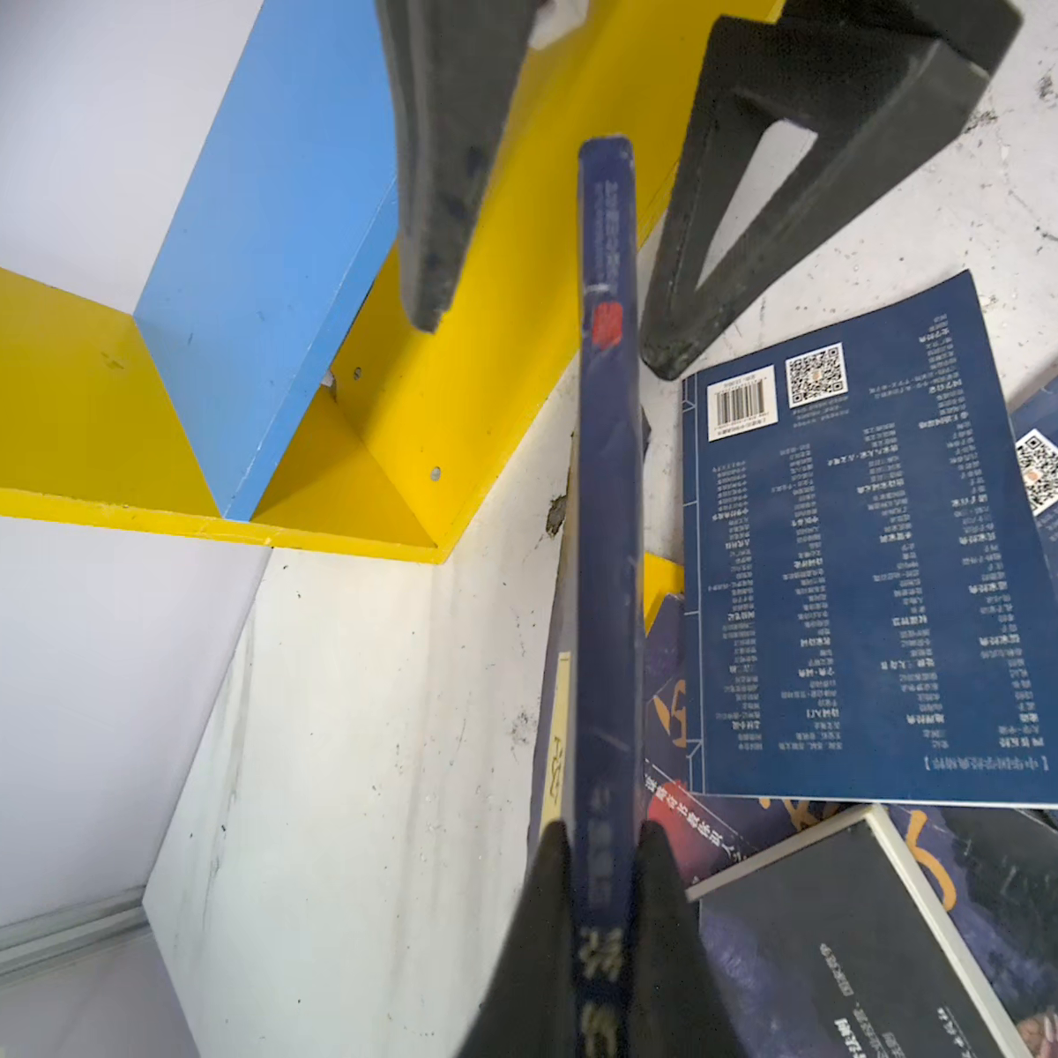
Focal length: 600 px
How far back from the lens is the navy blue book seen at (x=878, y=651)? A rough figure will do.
~21 centimeters
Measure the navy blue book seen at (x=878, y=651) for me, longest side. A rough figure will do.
~18 centimeters
